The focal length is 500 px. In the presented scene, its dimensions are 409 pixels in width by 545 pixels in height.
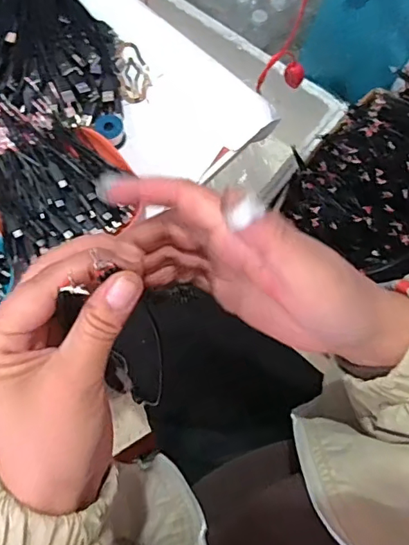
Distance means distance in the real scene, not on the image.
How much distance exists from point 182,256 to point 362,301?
10.3 centimetres

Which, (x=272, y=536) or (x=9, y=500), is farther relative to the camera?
(x=272, y=536)

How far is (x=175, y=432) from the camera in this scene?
53.3 cm

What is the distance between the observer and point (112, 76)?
53.2cm

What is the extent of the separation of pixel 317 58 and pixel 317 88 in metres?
0.055

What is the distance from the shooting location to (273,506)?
0.314m

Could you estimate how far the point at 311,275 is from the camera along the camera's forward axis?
0.739 ft

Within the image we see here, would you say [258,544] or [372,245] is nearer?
[258,544]

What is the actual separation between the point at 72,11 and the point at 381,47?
0.518 m

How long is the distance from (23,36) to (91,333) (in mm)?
439

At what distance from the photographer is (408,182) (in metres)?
0.653

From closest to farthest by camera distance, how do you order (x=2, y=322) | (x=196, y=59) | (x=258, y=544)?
(x=2, y=322)
(x=258, y=544)
(x=196, y=59)

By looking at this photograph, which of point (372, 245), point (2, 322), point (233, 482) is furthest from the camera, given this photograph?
point (372, 245)

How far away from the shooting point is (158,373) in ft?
1.725

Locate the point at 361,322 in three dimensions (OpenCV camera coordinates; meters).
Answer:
(0.074, 0.022, 0.245)

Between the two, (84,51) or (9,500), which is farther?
(84,51)

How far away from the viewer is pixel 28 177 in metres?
0.462

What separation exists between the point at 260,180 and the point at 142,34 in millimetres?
424

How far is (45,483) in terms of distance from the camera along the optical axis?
227mm

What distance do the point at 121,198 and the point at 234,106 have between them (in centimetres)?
32.2

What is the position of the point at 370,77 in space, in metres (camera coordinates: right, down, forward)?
(0.293, -0.347, 0.856)

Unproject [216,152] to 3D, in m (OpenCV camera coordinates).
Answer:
(0.012, -0.130, 0.522)

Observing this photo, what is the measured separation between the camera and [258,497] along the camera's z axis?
33.6 centimetres
